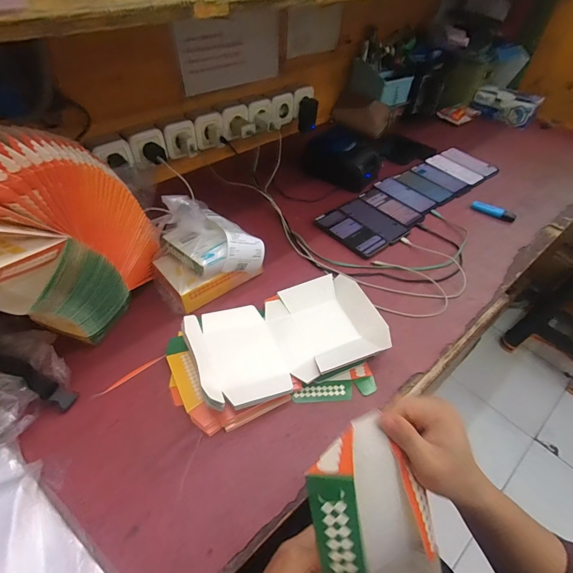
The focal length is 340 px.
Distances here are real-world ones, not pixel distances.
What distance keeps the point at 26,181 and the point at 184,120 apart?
564mm

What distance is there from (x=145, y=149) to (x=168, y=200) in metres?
0.397

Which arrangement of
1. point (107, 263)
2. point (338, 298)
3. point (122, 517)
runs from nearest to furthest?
1. point (122, 517)
2. point (107, 263)
3. point (338, 298)

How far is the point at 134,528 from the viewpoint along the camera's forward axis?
1.301 feet

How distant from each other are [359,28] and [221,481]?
4.204 feet

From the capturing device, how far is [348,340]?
0.558 metres

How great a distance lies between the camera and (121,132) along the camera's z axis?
2.588 feet

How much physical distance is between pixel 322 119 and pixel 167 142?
0.544 m

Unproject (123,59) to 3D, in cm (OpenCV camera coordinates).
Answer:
(-34.4, -47.8, 74.3)

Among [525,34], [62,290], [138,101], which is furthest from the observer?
[525,34]

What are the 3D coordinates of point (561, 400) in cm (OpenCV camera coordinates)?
(123.1, 51.3, 147.7)

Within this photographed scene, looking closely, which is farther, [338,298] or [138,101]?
[138,101]

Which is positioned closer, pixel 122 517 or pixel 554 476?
pixel 122 517

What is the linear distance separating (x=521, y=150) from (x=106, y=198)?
1.191 m

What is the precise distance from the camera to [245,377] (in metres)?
0.493

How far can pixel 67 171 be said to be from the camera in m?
0.416

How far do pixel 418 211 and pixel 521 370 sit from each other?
1.163 metres

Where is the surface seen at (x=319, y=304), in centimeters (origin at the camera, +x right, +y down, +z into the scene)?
(6.0, 3.3, 60.3)

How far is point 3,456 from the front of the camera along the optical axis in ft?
1.405

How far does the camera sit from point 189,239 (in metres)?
0.602

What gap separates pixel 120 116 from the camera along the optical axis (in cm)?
77.8

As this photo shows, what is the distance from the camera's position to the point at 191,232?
0.596m

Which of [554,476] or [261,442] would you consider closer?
[261,442]
